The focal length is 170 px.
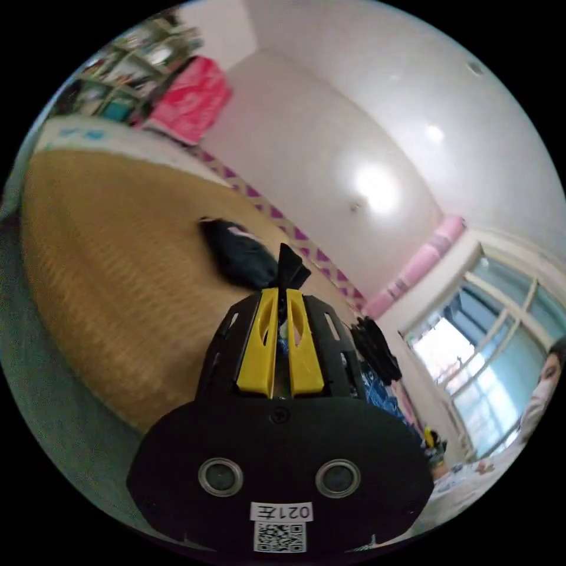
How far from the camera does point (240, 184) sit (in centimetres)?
213.0

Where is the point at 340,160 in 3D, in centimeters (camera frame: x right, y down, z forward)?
(78.7, -182.1, 185.9)

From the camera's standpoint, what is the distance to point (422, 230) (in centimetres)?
211.1

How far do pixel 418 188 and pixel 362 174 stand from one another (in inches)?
40.46

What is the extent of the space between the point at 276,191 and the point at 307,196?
452mm

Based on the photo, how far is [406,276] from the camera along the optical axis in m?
2.250

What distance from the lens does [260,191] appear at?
2.182m

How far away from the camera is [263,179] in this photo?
82.40 inches

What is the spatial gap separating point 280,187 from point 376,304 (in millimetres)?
2362

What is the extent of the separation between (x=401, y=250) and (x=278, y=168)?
2.312 m

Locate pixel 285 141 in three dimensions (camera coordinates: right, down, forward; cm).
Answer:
(0.9, -209.2, 179.4)

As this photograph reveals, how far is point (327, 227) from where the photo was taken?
2.350 meters

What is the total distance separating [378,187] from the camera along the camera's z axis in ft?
6.430

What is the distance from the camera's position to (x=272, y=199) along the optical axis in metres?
2.228

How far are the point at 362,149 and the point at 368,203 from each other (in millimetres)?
837

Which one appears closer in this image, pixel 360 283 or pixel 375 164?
pixel 375 164

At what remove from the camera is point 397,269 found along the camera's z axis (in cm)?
245.8

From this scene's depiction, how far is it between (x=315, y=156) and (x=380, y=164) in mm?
988

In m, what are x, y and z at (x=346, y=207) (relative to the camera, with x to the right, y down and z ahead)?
(0.913, -1.206, 2.173)
